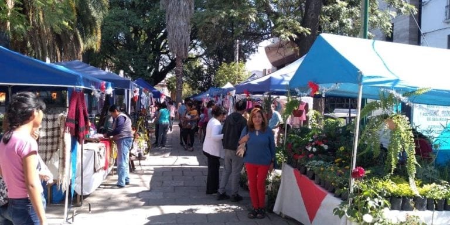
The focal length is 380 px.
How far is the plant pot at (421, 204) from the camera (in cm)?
379.3
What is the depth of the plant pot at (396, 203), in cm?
372.9
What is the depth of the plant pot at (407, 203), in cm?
375.6
